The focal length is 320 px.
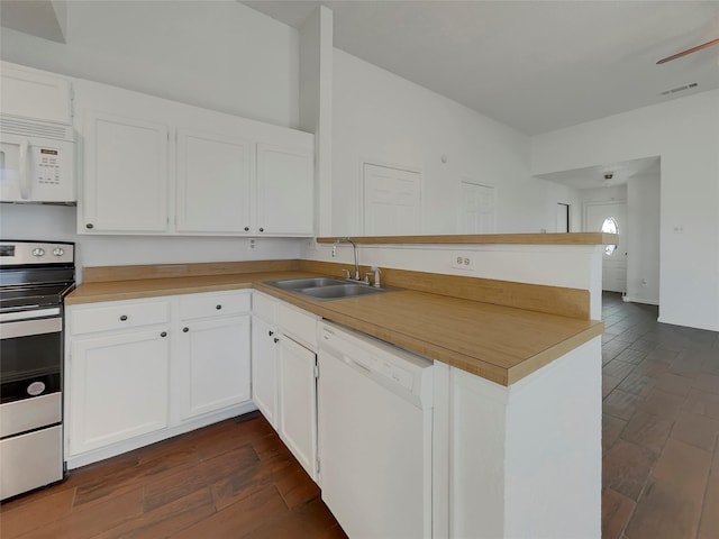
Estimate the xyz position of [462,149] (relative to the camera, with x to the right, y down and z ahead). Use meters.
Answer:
(1.52, -1.77, 4.79)

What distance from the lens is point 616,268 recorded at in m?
6.94

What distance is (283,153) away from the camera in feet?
8.50

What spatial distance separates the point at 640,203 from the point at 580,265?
667 cm

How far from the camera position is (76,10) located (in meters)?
2.12

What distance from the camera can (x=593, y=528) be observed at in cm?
110

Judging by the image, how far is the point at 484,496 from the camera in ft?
2.53

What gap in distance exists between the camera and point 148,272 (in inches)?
92.7

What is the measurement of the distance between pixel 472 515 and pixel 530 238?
37.0 inches

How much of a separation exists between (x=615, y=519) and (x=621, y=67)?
458 centimetres

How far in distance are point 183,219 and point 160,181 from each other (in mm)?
272

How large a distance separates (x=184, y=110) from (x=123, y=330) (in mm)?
1461

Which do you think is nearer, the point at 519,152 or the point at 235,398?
the point at 235,398

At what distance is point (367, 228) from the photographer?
3664 mm

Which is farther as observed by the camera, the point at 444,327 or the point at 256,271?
the point at 256,271

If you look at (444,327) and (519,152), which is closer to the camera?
(444,327)

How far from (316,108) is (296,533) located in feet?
9.45

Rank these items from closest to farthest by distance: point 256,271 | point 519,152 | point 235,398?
point 235,398 → point 256,271 → point 519,152

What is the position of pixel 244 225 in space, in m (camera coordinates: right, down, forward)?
(-0.87, -0.33, 2.43)

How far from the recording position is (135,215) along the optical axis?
204 centimetres

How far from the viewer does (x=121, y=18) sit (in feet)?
7.41

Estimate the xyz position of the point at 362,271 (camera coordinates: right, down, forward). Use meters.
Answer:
(0.02, 0.01, 2.19)

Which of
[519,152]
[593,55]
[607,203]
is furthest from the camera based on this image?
[607,203]
